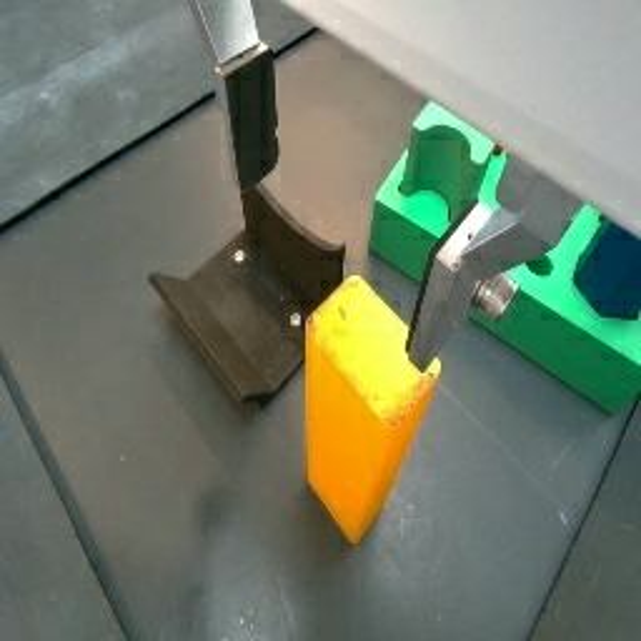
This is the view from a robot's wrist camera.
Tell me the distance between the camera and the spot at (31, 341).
Roughly 33.2 cm.
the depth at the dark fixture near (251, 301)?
Roughly 34.4 cm.
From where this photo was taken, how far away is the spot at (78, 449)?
Roughly 29.2 cm.
